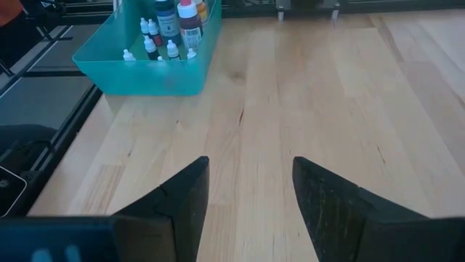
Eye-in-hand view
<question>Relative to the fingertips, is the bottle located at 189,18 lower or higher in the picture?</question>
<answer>Higher</answer>
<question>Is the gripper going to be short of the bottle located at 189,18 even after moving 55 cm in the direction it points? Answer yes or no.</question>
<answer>No</answer>
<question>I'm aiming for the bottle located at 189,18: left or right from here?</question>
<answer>Left</answer>
